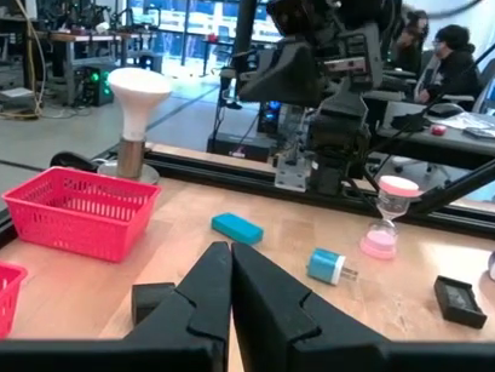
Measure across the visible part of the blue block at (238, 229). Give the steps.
Physical size ≈ 6.6 cm
Opposite edges: (214, 217), (260, 240)
Size in pixels = √((260 - 214)² + (240 - 217)²) = 51 px
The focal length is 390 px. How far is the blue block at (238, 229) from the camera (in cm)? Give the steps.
Depth = focal length × physical size / size in pixels = 390 × 6.6 / 51 = 50.5 cm
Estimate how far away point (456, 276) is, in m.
0.47
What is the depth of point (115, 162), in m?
0.64
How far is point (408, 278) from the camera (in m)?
0.46
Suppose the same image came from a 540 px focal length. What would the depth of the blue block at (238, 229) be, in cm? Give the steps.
Depth = focal length × physical size / size in pixels = 540 × 6.6 / 51 = 69.9 cm
